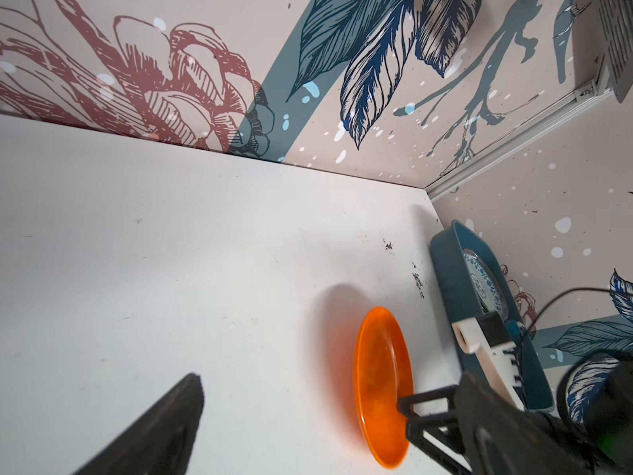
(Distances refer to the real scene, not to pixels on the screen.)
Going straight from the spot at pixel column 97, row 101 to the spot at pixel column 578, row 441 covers 50.7 cm.
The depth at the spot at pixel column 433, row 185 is 78.5 cm.
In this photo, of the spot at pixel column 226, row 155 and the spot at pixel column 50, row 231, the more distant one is the spot at pixel column 226, row 155.
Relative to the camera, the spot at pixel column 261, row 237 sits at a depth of 30.6 cm.
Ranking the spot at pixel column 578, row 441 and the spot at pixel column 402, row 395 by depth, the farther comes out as the spot at pixel column 402, row 395.
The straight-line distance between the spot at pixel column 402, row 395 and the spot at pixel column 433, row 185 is 61.0 cm.
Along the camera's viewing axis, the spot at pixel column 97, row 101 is 23.4 cm out.
